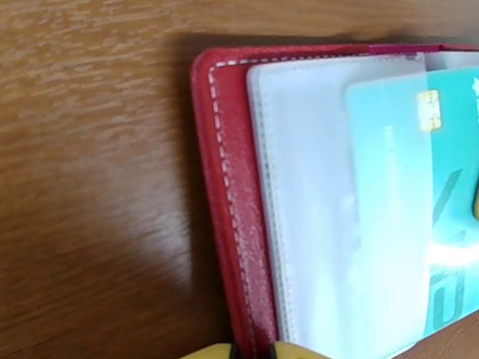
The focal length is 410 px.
[request] To grab the teal card at pixel (x=462, y=164), should the gripper head left or right in the camera's view? Format: JSON
[reply] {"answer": "right"}
[request] Would you be wrong to say the teal card at pixel (x=462, y=164) is in neither the centre nor the left of the picture? Format: JSON
[reply] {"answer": "no"}
